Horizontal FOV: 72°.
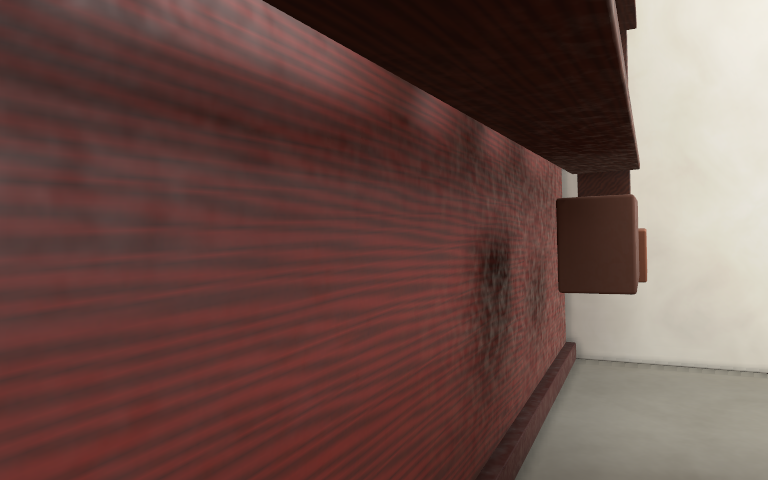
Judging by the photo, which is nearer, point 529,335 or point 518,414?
point 518,414

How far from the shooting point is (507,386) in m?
1.658

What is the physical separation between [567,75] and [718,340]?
2320mm

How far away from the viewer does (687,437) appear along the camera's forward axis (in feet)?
5.784

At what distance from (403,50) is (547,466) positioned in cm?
141.3

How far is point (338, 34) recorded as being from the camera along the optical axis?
21.98 inches

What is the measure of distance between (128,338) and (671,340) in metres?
2.727

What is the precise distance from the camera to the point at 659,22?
256.5cm

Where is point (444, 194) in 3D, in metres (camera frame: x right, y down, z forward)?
(0.136, -0.102, 1.179)

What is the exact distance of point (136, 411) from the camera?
0.464 m

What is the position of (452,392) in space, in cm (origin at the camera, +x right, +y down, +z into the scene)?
(15.7, 34.9, 120.0)

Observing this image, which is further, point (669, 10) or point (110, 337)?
point (669, 10)

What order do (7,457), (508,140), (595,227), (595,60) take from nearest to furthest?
(7,457), (595,60), (595,227), (508,140)

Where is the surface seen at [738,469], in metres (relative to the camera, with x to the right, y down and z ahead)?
(1.033, 0.669, 1.530)

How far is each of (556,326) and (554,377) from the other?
40.7cm

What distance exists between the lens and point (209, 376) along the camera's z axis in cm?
54.2

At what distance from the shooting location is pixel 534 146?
145.0cm

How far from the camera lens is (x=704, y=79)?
2490 mm

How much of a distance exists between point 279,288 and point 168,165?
0.692 ft

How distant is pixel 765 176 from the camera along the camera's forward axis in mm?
2399

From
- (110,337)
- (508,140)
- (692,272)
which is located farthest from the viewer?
(692,272)

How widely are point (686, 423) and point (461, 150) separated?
4.541 ft

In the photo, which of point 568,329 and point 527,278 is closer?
point 527,278
